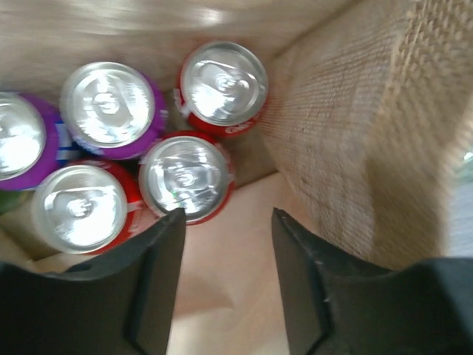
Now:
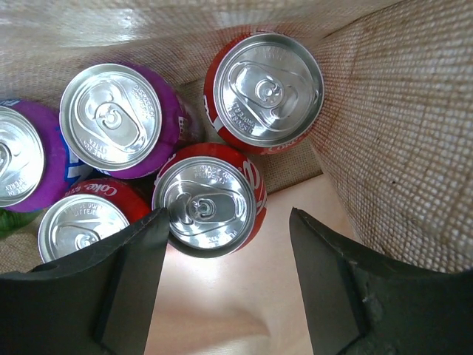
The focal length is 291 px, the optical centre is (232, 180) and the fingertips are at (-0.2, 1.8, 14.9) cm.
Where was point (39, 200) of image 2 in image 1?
[34, 176]
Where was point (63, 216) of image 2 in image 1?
[60, 185]
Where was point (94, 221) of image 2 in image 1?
[89, 189]
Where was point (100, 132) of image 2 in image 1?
[98, 116]
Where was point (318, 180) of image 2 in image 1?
[271, 178]
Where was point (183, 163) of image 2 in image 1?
[169, 141]
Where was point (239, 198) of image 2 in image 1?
[211, 170]
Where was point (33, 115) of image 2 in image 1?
[35, 102]
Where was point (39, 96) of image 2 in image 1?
[37, 90]
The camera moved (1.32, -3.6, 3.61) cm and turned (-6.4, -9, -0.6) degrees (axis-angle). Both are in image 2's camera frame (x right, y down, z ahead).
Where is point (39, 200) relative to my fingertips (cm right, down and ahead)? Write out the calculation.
Match in image 1: (34, 176)
Lens distortion: small
With the camera's turn undone = (34, 176) rotated by (6.4, 9, 0.6) degrees = (94, 143)
Parallax in y = 143 − 200 = -57 px
Pixels from centre = 143 − 180 = -37 px
Depth = (focal length × move down − pixels from centre × move ahead) / parallax = (291 × (-3.6) − (-37) × 3.61) / (-57) = (-1047.6 − (-133.57)) / (-57) = -914.03 / (-57) = 16.0 cm
Right of the camera = (x − centre x) × depth / focal length = (39 − 232) × 16.0 / 291 = -10.6 cm
Down from the camera = (y − centre y) × depth / focal length = (200 − 180) × 16.0 / 291 = 1.1 cm
From the fingertips = (right, down, depth) − fingertips = (-10.6, 1.1, 16.0) − (-0.2, 1.8, 14.9) = (-10.4, -0.7, 1.1) cm
Between the fingers? no
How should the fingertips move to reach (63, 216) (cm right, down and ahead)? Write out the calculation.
Match in image 1: (60, 185)
Lens distortion: small
With the camera's turn undone = (60, 185) rotated by (6.4, 9, 0.6) degrees = (116, 152)
Parallax in y = 152 − 216 = -64 px
Pixels from centre = 152 − 180 = -28 px
Depth = (focal length × move down − pixels from centre × move ahead) / parallax = (291 × (-3.6) − (-28) × 3.61) / (-64) = (-1047.6 − (-101.08)) / (-64) = -946.52 / (-64) = 14.8 cm
Right of the camera = (x − centre x) × depth / focal length = (63 − 232) × 14.8 / 291 = -8.6 cm
Down from the camera = (y − centre y) × depth / focal length = (216 − 180) × 14.8 / 291 = 1.8 cm
From the fingertips = (right, down, depth) − fingertips = (-8.6, 1.8, 14.8) − (-0.2, 1.8, 14.9) = (-8.4, 0.0, -0.1) cm
Between the fingers? no
